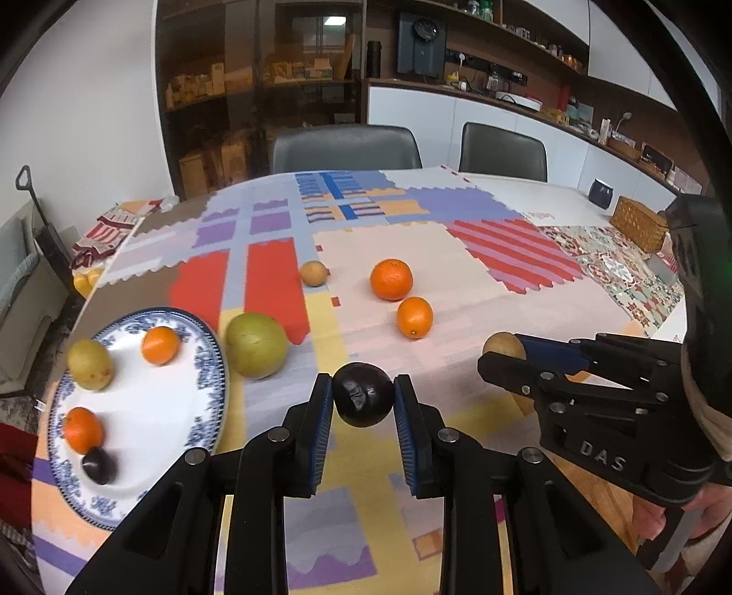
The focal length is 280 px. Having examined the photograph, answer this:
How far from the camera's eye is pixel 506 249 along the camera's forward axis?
354 mm

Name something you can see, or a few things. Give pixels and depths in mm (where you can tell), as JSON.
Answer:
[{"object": "dark plum", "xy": [363, 399], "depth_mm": 108}, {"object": "wicker basket", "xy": [639, 222]}, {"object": "yellow-green fruit", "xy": [89, 364]}, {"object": "small brown fruit", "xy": [314, 273], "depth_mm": 268}, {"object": "dark jar", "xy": [600, 192]}, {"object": "blue-and-white plate", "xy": [183, 426], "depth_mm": 157}]

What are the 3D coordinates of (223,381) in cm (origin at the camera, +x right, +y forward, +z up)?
(-10.0, 17.9, -5.0)

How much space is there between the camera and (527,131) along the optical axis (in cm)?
103.8

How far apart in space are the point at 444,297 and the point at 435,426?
0.20 m

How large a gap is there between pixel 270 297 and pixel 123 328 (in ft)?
0.55

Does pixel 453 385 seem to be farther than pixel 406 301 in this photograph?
No

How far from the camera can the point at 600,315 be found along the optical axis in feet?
0.86

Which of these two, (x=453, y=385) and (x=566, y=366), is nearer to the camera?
(x=566, y=366)

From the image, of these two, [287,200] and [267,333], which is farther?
[287,200]

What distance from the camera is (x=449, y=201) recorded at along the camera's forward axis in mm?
466

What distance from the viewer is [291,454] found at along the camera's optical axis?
7.7 cm

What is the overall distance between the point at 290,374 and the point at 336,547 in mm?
129

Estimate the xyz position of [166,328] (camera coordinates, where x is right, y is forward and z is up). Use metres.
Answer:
(-0.166, 0.196, -0.015)

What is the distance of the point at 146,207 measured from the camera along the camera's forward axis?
99.7cm

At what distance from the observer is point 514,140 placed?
0.73 meters

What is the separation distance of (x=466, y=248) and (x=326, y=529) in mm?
342

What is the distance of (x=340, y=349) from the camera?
0.734 ft
